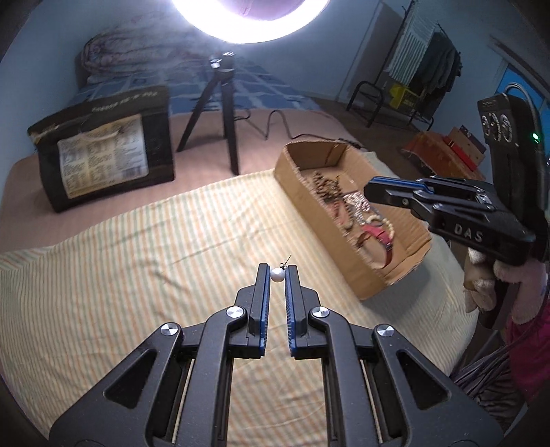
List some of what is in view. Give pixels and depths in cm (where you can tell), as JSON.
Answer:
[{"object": "small black tripod", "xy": [227, 113], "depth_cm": 29.7}, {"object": "small white pearl earring", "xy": [277, 273], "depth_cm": 12.2}, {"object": "open cardboard box", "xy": [384, 272]}, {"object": "black printed bag", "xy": [103, 161], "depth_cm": 22.3}, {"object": "clothes rack", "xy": [425, 69], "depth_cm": 133.3}, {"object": "striped cloth", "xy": [144, 274], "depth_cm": 20.5}]

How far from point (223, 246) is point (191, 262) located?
0.05m

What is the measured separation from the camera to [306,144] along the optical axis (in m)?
0.35

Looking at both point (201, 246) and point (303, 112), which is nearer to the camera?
point (201, 246)

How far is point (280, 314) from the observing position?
0.22 meters

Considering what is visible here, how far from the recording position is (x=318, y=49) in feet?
4.54

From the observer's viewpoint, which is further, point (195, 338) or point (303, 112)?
point (303, 112)

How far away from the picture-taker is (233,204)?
0.30m

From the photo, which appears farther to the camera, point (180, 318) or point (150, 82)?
point (150, 82)

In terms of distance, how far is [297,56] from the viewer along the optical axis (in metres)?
1.40

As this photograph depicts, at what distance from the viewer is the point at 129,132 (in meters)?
0.23

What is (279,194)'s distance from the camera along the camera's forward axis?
1.118 feet

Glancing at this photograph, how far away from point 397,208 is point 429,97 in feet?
7.95

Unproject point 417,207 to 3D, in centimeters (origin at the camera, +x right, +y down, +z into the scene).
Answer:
(9.6, -0.7, 12.1)

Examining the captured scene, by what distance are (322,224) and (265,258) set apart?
8.6 cm

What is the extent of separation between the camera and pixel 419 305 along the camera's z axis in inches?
10.64

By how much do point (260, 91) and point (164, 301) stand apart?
74.6 centimetres

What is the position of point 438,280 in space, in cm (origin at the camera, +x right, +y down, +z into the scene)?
(32.5, 12.6, 31.6)
